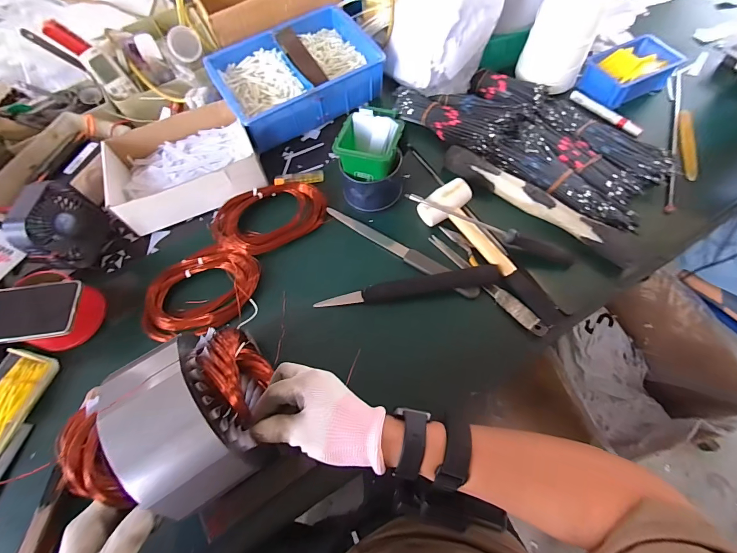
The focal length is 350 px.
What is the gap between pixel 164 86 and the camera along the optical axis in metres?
0.710

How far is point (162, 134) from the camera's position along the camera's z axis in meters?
0.674

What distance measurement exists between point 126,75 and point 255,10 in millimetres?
280

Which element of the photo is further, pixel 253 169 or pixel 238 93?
pixel 238 93

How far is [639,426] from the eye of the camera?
871 mm

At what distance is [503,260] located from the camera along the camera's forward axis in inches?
20.33

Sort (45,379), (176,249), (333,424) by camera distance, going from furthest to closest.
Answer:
(176,249) > (45,379) > (333,424)

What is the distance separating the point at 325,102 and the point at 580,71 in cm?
48.8

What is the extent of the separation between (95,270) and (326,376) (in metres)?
0.479

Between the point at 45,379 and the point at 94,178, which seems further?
the point at 94,178

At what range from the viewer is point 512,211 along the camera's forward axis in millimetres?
581

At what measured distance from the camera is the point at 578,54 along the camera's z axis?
633 mm

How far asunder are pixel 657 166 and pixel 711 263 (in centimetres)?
38.7

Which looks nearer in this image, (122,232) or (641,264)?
(641,264)

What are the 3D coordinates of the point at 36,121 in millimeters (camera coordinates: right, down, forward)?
(-668, -312, 712)

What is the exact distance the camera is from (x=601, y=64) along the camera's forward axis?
64.8 centimetres

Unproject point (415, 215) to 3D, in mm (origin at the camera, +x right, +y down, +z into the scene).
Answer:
(78, -102, 587)

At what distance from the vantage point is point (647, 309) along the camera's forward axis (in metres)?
0.915

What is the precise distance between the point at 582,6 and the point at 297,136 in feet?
1.740

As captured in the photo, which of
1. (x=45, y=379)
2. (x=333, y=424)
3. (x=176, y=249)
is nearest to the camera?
(x=333, y=424)

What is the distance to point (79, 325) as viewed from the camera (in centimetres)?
55.0

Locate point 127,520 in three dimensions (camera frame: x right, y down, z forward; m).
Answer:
(-0.205, 0.208, 0.301)

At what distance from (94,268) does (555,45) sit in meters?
0.880
